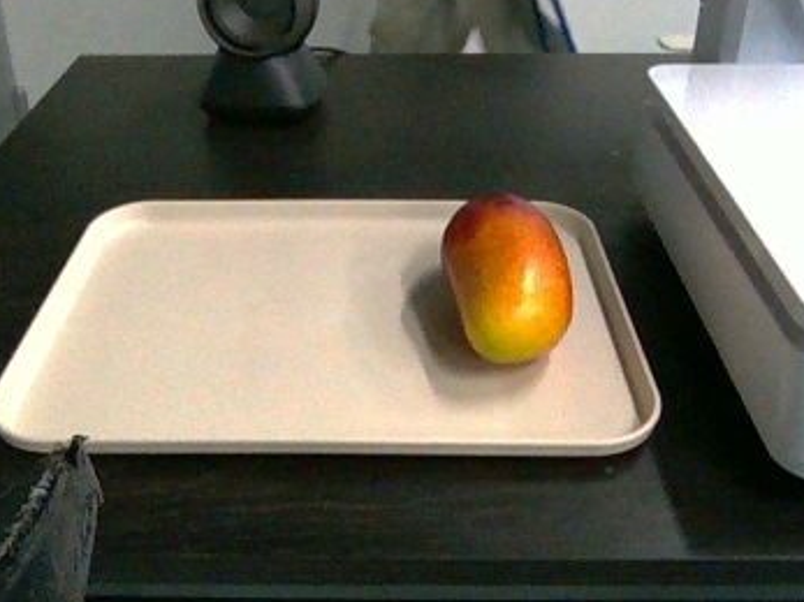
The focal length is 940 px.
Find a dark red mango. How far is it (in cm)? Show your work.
Pixel: (503, 276)
Endpoints: (453, 295), (569, 262)
Apparent span = sqrt((569 - 453)**2 + (295 - 262)**2) = 121 px
Physical span ~ 5.8 cm
Depth = focal length * physical span / apparent span = 940 * 5.8 / 121 = 45.1 cm
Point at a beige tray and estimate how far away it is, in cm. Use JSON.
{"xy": [228, 334], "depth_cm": 48.5}
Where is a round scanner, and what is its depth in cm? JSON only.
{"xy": [260, 28], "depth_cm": 71.1}
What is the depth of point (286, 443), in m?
0.41
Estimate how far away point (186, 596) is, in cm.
37.1
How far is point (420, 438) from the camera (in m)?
0.42
